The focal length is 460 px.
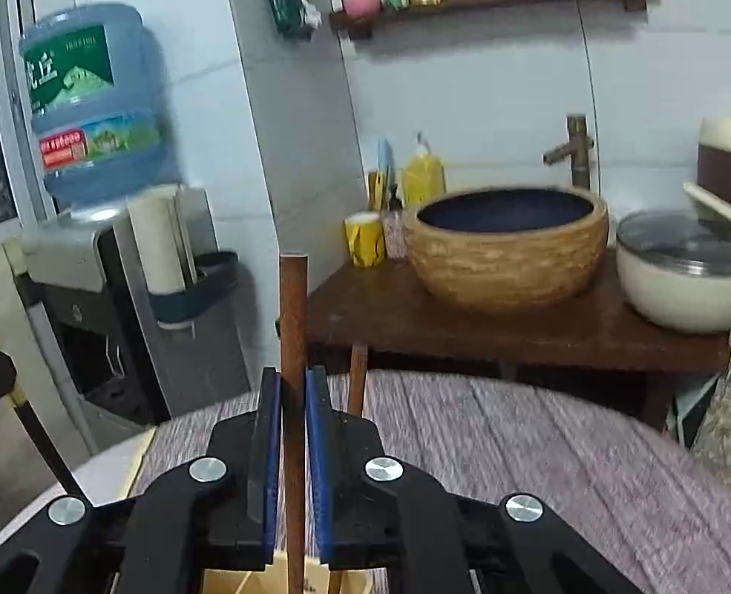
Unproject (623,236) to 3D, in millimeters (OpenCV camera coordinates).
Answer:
(406, -84, 626)

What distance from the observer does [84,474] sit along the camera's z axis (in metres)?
0.455

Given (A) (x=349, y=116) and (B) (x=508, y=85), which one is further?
(A) (x=349, y=116)

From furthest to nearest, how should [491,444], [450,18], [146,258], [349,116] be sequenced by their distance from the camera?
[349,116], [450,18], [146,258], [491,444]

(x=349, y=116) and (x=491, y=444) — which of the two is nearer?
(x=491, y=444)

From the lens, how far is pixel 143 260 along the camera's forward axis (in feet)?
2.283

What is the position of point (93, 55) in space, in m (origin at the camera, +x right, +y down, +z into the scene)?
(-0.459, -0.420, 0.607)

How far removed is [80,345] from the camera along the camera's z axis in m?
0.849

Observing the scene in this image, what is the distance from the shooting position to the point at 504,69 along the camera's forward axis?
89.7 cm

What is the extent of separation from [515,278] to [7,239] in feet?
3.287

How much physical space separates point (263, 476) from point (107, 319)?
0.769 metres

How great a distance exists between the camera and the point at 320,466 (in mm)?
83

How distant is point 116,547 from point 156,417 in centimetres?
86.0

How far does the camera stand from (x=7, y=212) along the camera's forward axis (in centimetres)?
78.5

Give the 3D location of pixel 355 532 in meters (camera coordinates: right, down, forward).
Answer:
(0.000, 0.040, 0.070)

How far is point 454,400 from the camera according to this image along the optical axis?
0.550 m

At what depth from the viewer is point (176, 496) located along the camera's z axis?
0.069 m

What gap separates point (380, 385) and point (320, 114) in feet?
2.090

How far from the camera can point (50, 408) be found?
0.864m

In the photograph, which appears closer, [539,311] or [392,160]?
[539,311]

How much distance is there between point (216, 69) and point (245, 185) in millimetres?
230

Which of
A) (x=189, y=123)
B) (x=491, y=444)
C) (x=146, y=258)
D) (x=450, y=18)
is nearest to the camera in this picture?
(x=491, y=444)

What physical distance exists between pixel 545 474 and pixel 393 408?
0.209 metres
